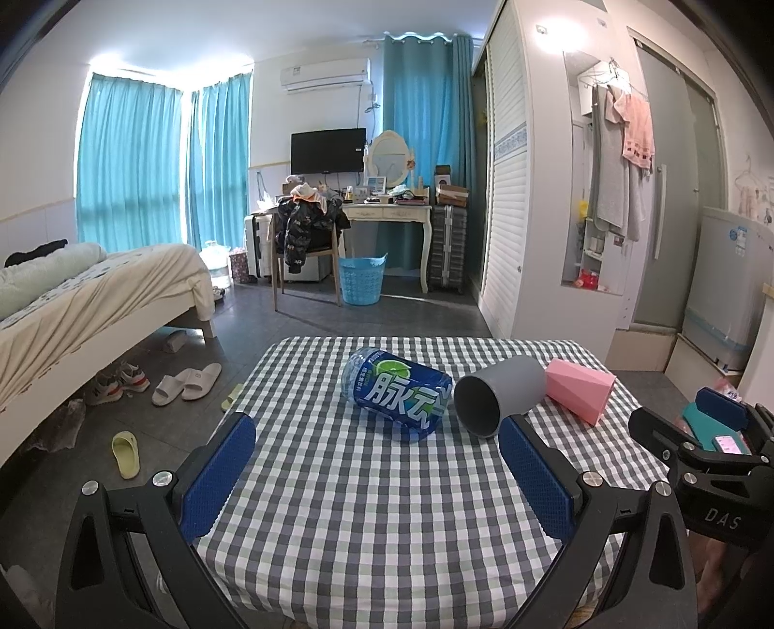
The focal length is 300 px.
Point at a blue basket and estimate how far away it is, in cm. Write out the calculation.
Location: (360, 279)
Edges: (339, 282), (382, 280)
Size in the image = sqrt((382 - 339)^2 + (282 - 280)^2) = 43 px
Actual size: about 31.2 cm
Depth = focal length * actual size / size in the image = 300 * 31.2 / 43 = 217.7 cm
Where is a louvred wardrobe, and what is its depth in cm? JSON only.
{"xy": [505, 183], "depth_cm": 143.3}
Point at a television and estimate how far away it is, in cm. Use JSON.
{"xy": [328, 144], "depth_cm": 238.4}
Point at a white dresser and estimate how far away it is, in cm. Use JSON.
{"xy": [387, 213], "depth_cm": 223.6}
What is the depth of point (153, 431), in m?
0.884
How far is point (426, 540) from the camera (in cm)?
19.2
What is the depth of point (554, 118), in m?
0.836
